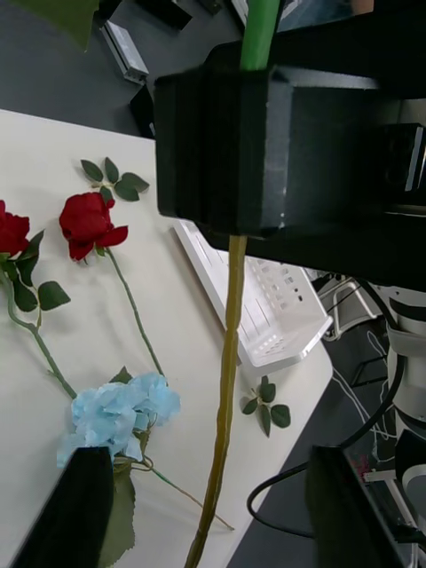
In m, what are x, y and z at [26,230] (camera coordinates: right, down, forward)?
(-0.214, -0.063, 0.401)

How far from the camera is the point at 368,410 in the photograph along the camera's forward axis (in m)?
2.98

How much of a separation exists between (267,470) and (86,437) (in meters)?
0.40

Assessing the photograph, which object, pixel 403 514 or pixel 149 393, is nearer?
pixel 149 393

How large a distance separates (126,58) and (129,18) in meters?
0.85

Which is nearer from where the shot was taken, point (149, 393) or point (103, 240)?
point (149, 393)

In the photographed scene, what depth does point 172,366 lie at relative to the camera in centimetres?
55.0

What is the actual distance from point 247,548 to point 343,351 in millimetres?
2046

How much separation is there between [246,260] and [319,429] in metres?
1.87

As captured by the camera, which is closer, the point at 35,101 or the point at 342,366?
the point at 35,101

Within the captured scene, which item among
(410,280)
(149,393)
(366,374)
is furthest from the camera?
(366,374)

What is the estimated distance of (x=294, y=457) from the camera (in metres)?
1.96

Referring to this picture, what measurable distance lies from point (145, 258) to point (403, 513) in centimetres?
285.5

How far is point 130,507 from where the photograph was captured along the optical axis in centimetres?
40.3

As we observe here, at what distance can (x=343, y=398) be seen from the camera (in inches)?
108.38

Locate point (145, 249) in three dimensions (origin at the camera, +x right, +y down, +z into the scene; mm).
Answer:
(-117, -61, 617)

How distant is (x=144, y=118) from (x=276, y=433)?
2076 mm

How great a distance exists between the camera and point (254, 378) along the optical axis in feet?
2.29

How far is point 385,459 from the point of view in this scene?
8.926 ft

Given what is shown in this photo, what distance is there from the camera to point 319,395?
0.87 meters

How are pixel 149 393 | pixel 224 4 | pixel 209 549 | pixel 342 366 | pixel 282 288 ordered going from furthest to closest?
1. pixel 224 4
2. pixel 342 366
3. pixel 282 288
4. pixel 209 549
5. pixel 149 393

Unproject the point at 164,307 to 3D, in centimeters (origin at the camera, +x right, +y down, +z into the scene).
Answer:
(-7.9, 4.0, 59.3)

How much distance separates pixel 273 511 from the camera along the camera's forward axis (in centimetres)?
167.4
